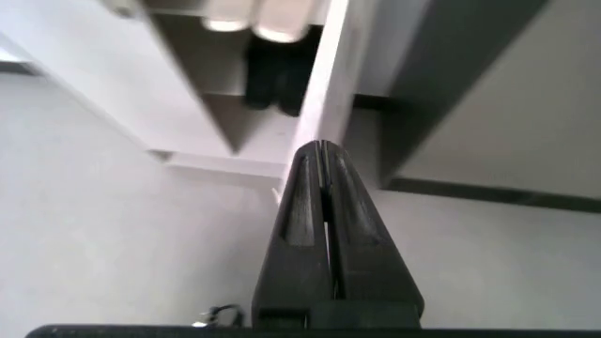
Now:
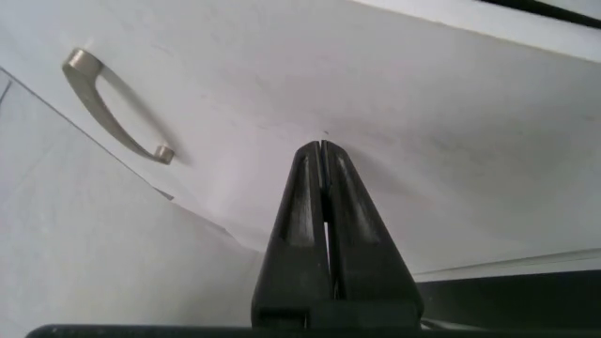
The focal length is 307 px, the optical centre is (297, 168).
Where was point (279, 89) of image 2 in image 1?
out of view
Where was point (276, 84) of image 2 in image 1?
out of view
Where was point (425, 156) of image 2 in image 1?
out of view
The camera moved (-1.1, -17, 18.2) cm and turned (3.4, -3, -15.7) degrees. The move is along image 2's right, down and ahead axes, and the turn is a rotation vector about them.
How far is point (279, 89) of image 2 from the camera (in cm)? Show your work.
In image 1: out of view, so can't triangulate
Estimated depth ≈ 19.2 cm
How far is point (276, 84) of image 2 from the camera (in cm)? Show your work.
In image 1: out of view, so can't triangulate
Estimated depth ≈ 18.8 cm
